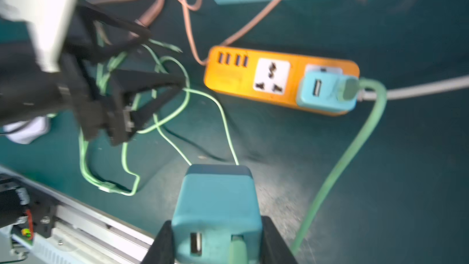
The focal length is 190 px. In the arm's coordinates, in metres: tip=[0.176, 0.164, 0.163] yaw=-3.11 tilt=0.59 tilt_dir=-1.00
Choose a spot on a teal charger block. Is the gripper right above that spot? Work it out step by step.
Teal charger block: at (215, 200)
Where the gripper would land: (212, 234)
Gap right in the picture ≈ 0.003 m
Gap up in the picture ≈ 0.017 m
Picture right, in the arm's axes = (cos(yaw), sin(yaw)) = (cos(-3.11), sin(-3.11)) = (-1.000, -0.032)
Picture up, in the arm's axes = (-sin(yaw), cos(yaw)) = (0.032, -1.000)
Move = gap right · picture right + gap up · picture up = 0.003 · (-1.000, -0.032) + 0.017 · (0.032, -1.000) = (-0.002, -0.017) m
New position = tip + move = (0.176, 0.164) + (-0.002, -0.017) = (0.174, 0.147) m
Distance to move = √((-0.002)² + (-0.017)²) = 0.017 m
Lined up (within 0.02 m)? 0.017 < 0.02, so yes
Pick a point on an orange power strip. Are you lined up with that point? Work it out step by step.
Orange power strip: at (233, 73)
Where the gripper would land: (212, 234)
Gap right in the picture ≈ -0.019 m, after correcting for the viewing angle (in raw pixels, the point is right of the landing spot)
Gap up in the picture ≈ 0.112 m
Picture right, in the arm's axes = (cos(yaw), sin(yaw)) = (cos(-3.11), sin(-3.11)) = (-1.000, -0.032)
Picture up, in the arm's axes = (-sin(yaw), cos(yaw)) = (0.032, -1.000)
Move = gap right · picture right + gap up · picture up = -0.019 · (-1.000, -0.032) + 0.112 · (0.032, -1.000) = (0.023, -0.111) m
New position = tip + move = (0.176, 0.164) + (0.023, -0.111) = (0.199, 0.053) m
Distance to move = √(0.023² + (-0.111)²) = 0.113 m
Lined up (within 0.02 m)? 0.113 ≥ 0.02, so no
